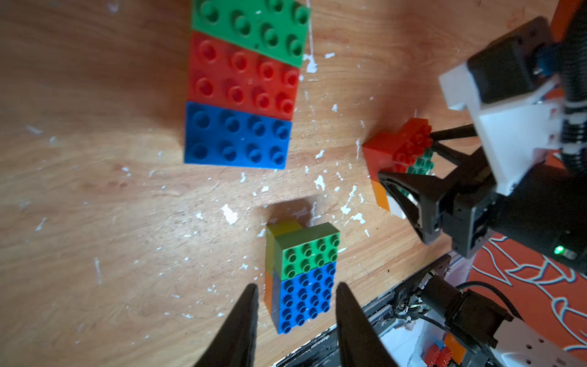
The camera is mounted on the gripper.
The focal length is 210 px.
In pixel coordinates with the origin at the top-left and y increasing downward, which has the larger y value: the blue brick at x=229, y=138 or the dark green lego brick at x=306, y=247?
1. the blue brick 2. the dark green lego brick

2. the dark green lego brick

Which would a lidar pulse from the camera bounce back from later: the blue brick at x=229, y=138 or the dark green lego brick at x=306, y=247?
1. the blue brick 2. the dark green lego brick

2. the dark green lego brick

